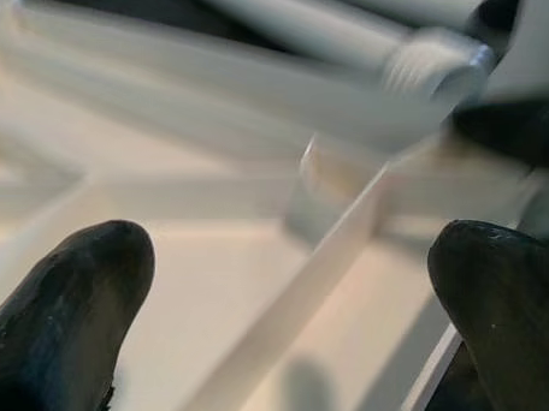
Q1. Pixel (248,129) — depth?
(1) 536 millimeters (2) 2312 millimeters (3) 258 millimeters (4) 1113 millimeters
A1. 3

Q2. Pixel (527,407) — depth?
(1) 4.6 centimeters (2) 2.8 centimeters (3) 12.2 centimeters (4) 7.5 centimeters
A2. 4

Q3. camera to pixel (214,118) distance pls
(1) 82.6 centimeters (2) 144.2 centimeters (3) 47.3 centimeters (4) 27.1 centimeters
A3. 4

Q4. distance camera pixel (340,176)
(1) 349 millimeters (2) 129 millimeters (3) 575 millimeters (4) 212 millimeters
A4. 4

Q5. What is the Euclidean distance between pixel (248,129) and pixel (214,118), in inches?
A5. 1.0 inches.

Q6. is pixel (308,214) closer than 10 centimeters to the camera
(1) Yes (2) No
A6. 2

